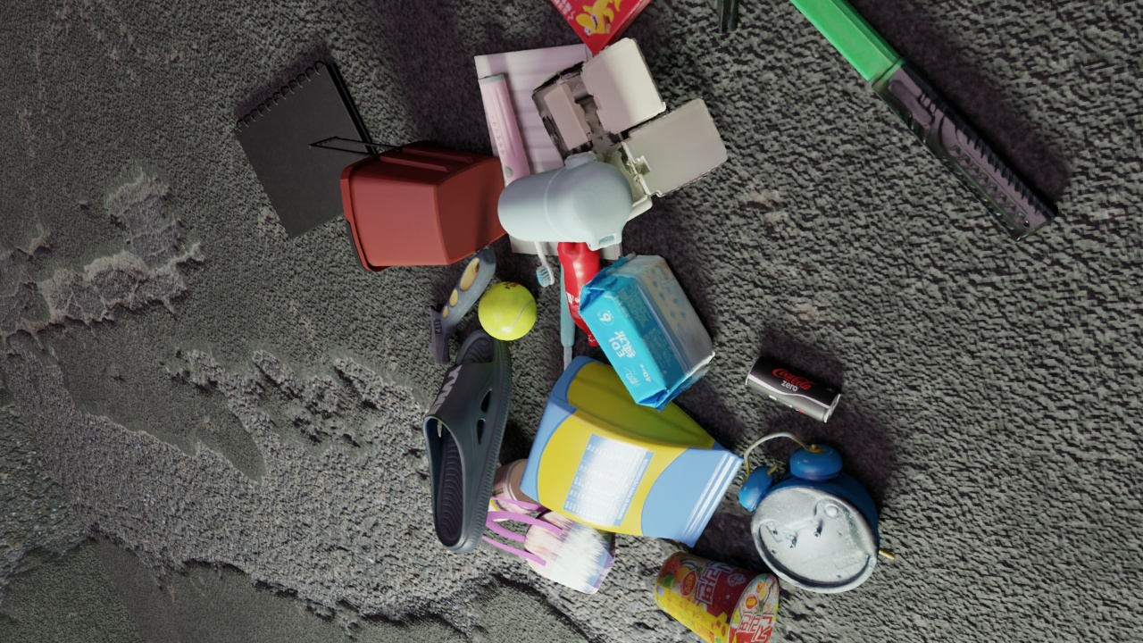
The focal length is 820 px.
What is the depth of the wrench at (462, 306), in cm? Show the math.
Opposite edges: (490, 248), (432, 358)
Real size across the line of sight ≈ 14.2 cm
Apparent size = √((490 - 432)² + (358 - 248)²) = 124 px
Distance from the camera = focal length × real size / apparent size = 820 × 14.2 / 124 = 93.9 cm
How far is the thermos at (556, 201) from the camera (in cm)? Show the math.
Opposite edges: (498, 200), (632, 200)
Real size across the line of sight ≈ 12.1 cm
Apparent size = 632 - 498 = 134 px
Distance from the camera = focal length × real size / apparent size = 820 × 12.1 / 134 = 74.0 cm
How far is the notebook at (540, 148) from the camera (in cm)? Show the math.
Opposite edges: (512, 52), (535, 254)
Real size across the line of sight ≈ 20.6 cm
Apparent size = √((535 - 512)² + (254 - 52)²) = 203 px
Distance from the camera = focal length × real size / apparent size = 820 × 20.6 / 203 = 83.2 cm
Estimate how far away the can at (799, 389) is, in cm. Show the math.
Opposite edges: (750, 369), (835, 409)
Real size across the line of sight ≈ 8.7 cm
Apparent size = √((835 - 750)² + (409 - 369)²) = 94 px
Distance from the camera = focal length × real size / apparent size = 820 × 8.7 / 94 = 75.9 cm
